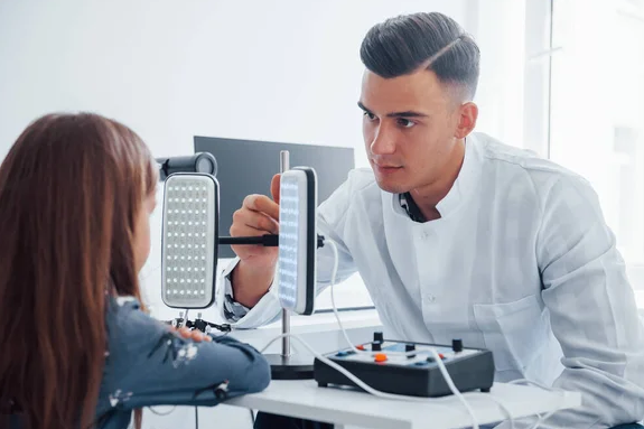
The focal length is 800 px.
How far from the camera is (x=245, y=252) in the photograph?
5.20 feet

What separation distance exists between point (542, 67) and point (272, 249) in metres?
1.93

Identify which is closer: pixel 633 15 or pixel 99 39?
pixel 99 39

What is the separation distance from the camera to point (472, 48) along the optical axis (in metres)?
1.75

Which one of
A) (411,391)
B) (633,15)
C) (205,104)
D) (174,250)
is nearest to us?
(411,391)

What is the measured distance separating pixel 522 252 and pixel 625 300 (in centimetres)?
23

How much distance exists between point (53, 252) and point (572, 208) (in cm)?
100

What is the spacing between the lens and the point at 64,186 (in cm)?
108

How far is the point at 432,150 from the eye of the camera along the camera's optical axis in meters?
1.69

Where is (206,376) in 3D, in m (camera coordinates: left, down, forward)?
(0.15, 0.22, 1.07)

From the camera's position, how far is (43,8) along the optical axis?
1.93 m

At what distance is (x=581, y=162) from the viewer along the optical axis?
9.80 feet

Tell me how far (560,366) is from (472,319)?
0.92 feet

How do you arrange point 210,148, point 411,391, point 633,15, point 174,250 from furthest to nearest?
1. point 633,15
2. point 210,148
3. point 174,250
4. point 411,391

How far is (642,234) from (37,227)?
96.4 inches

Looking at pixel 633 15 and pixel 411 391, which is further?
pixel 633 15

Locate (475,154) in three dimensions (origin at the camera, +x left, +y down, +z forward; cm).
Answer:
(-34, -13, 176)

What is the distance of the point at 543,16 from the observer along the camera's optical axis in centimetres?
311

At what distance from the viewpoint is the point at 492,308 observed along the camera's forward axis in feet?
5.45

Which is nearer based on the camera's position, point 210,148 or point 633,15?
point 210,148

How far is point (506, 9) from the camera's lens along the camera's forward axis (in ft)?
10.4

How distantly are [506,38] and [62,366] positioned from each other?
8.37 feet

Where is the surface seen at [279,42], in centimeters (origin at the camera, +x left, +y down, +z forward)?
(13, -53, 247)
